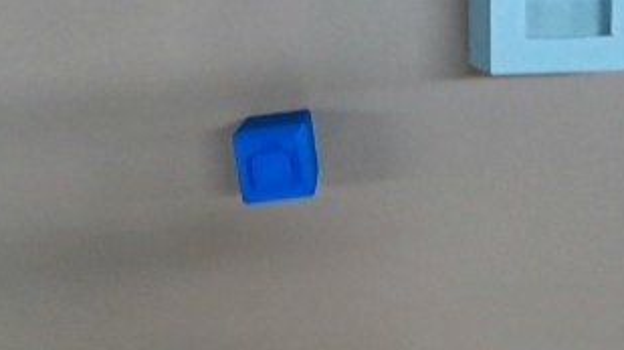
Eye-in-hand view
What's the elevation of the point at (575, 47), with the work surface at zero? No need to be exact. 8 centimeters
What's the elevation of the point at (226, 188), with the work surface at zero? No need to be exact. 0 centimeters
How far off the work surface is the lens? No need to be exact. 53 centimeters
